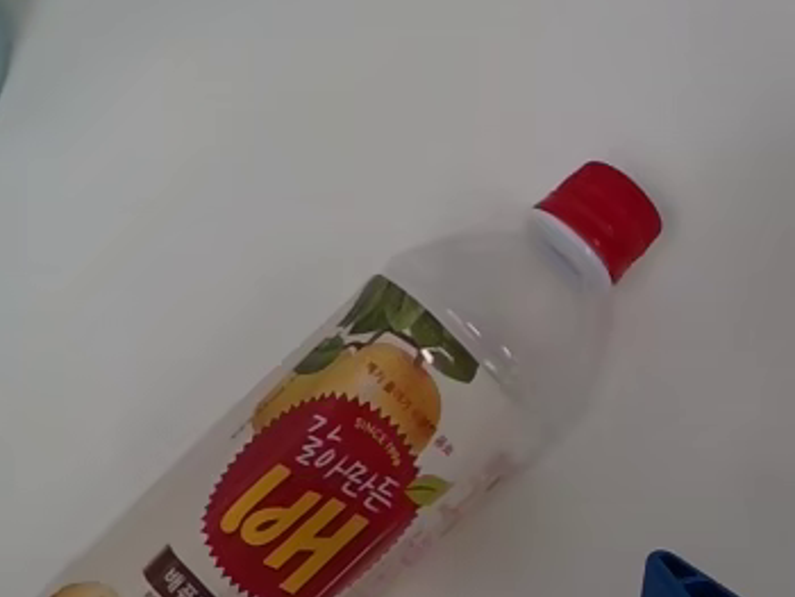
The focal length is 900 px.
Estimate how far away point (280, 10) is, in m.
0.362
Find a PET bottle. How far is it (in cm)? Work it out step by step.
Position in the image: (341, 477)
Edge pixels: (270, 373), (430, 544)
Span in the image = sqrt((430 - 270)^2 + (544 - 373)^2) = 234 px
Real span: about 6.4 cm
Distance = focal length * real span / span in the image = 900 * 6.4 / 234 = 24.6 cm
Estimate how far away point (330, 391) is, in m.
0.231
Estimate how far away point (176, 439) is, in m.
0.312
